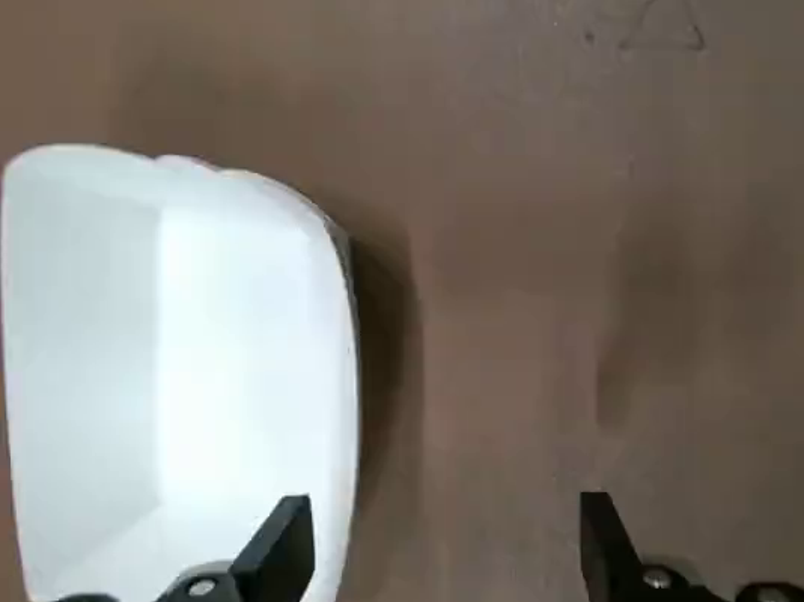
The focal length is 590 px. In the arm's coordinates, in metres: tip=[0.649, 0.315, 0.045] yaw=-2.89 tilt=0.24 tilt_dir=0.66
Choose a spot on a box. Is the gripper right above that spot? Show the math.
Box: at (163, 373)
Where the gripper would land: (479, 449)
Offset right in the image ≈ -0.112 m
Offset up in the image ≈ 0.019 m
Image right, in the arm's axes = (cos(yaw), sin(yaw)) = (cos(-2.89), sin(-2.89)) = (-0.969, -0.249)
Image up, in the arm's axes = (-sin(yaw), cos(yaw)) = (0.249, -0.969)
Move = offset right · image right + offset up · image up = -0.112 · (-0.969, -0.249) + 0.019 · (0.249, -0.969) = (0.113, 0.009) m
Target = tip + move = (0.649, 0.315) + (0.113, 0.009) = (0.762, 0.324) m
Distance to move = √(0.113² + 0.009²) = 0.113 m
Lined up (within 0.02 m)? 0.113 ≥ 0.02, so no
